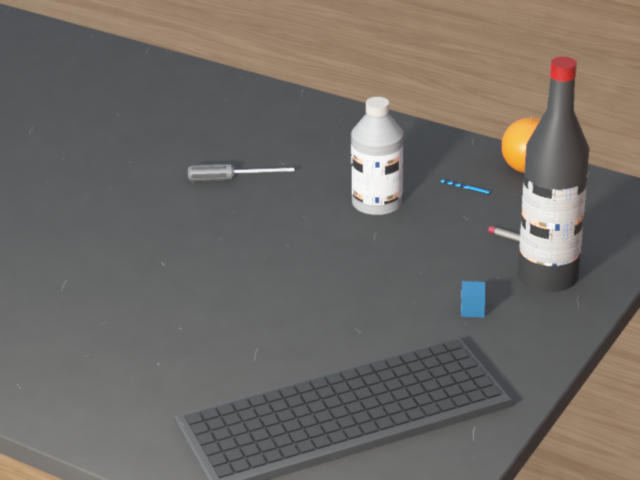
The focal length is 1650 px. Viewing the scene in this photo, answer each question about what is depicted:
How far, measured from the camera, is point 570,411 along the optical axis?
2960mm

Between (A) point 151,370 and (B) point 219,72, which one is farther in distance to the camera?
(B) point 219,72

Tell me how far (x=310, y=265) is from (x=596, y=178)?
0.443 metres

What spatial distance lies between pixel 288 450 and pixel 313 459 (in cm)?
2.9

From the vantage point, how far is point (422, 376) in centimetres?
189.1

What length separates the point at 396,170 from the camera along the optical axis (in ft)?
7.163

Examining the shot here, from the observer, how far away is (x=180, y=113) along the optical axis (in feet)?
8.032

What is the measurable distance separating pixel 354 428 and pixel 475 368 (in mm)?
175

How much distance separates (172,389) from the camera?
190.6 centimetres

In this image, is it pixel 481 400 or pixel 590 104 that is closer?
pixel 481 400

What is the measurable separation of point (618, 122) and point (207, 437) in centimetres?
222.8

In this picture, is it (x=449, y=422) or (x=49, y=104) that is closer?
(x=449, y=422)

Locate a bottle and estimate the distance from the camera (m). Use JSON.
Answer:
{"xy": [377, 160], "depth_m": 2.162}

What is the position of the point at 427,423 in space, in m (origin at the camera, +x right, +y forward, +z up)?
(0.119, 1.829, -0.203)

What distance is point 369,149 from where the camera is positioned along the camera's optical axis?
2.155m

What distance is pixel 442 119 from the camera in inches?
151.51

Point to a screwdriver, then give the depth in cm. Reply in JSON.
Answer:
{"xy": [221, 172], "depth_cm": 227.5}

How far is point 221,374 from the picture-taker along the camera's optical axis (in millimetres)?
1928

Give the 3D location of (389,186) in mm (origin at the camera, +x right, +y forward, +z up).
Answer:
(92, 2189, 71)
